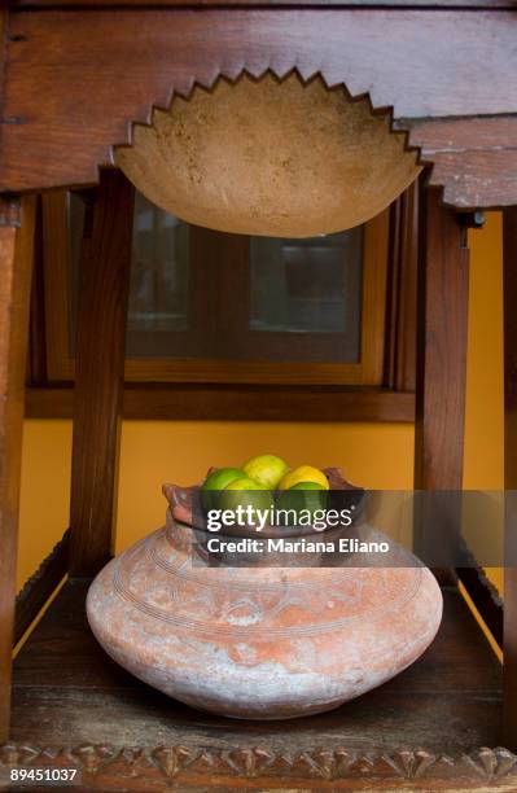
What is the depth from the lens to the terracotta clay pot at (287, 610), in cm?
85.6
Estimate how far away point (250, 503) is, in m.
0.92
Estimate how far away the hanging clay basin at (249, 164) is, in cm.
83.1
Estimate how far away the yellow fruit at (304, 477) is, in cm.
97.9
